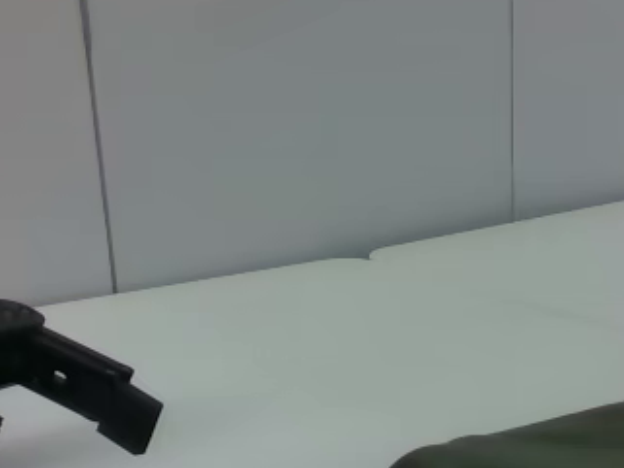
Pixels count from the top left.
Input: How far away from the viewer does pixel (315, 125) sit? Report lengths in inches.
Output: 37.7 inches
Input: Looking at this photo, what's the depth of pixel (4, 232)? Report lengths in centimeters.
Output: 84.4 centimeters
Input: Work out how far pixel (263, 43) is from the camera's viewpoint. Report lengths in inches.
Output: 36.3 inches
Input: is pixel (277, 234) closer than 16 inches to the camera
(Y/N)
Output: N
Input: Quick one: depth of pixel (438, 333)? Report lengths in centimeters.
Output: 73.1 centimeters
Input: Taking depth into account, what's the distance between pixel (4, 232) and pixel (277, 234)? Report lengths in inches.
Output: 8.6 inches
